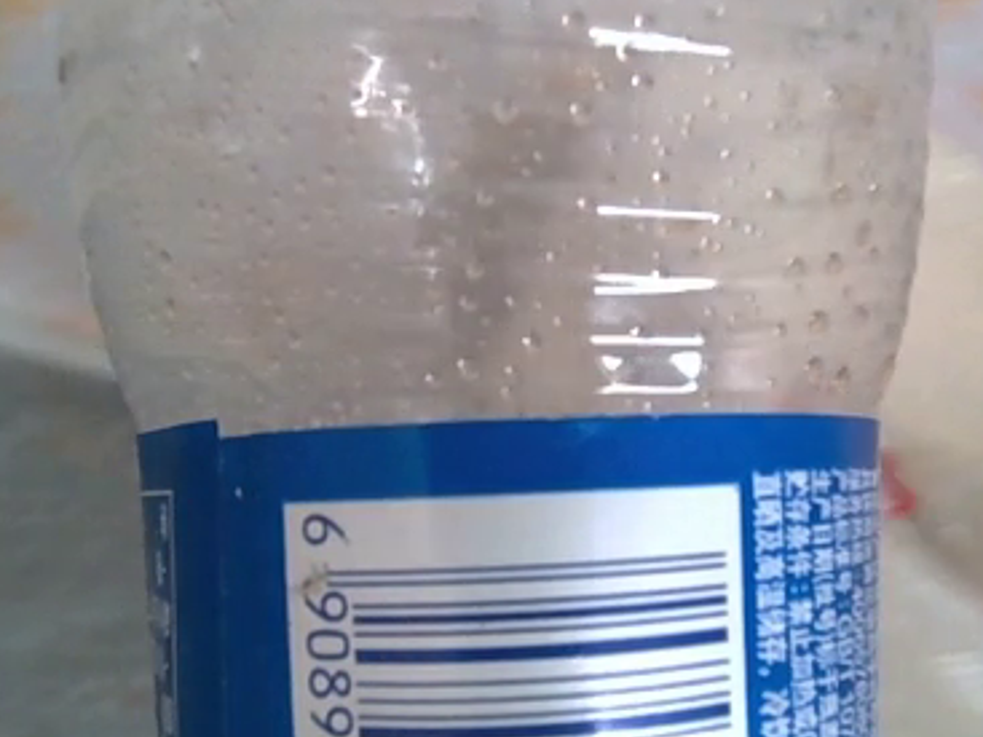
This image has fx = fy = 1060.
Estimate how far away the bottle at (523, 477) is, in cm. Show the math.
True size ≈ 4.9 cm
Endpoints: (143, 477), (877, 477)
Apparent size = 877 - 143 = 734 px
Distance from the camera = focal length · true size / apparent size = 1060 · 4.9 / 734 = 7.1 cm
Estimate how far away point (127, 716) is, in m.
0.414
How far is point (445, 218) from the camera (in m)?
0.069
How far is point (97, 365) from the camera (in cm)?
51.1
